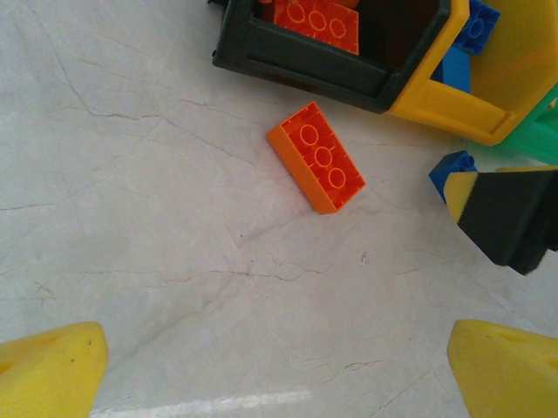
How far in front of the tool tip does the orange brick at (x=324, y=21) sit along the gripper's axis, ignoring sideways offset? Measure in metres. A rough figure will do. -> Approximately 0.18 m.
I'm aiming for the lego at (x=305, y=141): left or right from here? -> I'm going with right.
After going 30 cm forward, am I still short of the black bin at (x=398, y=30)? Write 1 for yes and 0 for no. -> 0
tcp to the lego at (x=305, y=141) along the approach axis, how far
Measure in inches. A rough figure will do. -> The lego at (x=305, y=141): 5 in.
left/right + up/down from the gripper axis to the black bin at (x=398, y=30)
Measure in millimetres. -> The in-plane displacement from the gripper axis to the black bin at (x=398, y=30) amounts to 78 mm right and 81 mm up.
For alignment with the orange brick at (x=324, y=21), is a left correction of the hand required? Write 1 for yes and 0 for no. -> 0
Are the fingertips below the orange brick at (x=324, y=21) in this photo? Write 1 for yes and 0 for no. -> 1.
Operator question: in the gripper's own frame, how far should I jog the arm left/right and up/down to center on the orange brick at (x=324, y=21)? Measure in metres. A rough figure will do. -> It's 0.03 m right and 0.09 m up in the gripper's frame.
